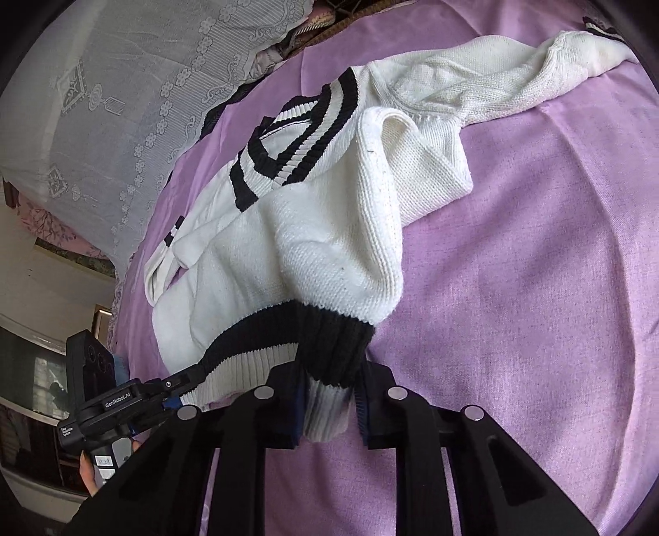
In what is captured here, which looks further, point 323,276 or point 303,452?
point 303,452

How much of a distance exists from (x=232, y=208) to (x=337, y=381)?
243 mm

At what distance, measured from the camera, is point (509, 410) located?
3.00 inches

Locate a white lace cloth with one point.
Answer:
(103,103)

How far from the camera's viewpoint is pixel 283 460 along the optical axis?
0.14 m

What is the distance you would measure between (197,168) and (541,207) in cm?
57.3

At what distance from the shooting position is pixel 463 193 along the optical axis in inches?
4.49

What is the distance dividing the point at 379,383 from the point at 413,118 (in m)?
0.17

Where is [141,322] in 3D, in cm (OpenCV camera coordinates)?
(-38.9, 8.6, 40.8)

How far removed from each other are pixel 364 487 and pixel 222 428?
9.0 centimetres

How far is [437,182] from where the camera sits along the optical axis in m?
0.12

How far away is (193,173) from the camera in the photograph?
511 mm

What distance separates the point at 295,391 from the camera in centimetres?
7.9

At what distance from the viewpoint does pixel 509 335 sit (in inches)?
3.44

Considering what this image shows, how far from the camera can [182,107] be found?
489 millimetres

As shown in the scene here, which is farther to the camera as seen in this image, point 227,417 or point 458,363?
point 458,363

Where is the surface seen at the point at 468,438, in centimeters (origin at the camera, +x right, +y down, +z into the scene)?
(3.9, 4.4, 5.3)

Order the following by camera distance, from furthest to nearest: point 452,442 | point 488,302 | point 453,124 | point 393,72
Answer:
1. point 393,72
2. point 453,124
3. point 488,302
4. point 452,442
